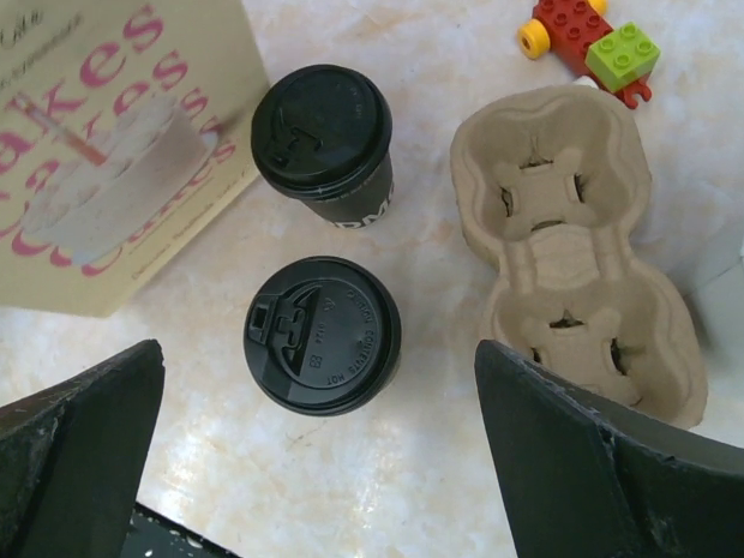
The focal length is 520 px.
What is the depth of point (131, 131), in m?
0.283
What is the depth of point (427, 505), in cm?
35.4
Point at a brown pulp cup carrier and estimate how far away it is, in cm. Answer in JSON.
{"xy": [588, 310], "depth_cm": 31.0}
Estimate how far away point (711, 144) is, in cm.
36.2
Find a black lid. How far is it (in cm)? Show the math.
Pixel: (323, 328)
Endpoints: (322, 257), (322, 414)
Size in pixels = 414 − 257 = 157 px
True size ≈ 8.6 cm
Distance = focal length × true size / size in pixels = 520 × 8.6 / 157 = 28.5 cm
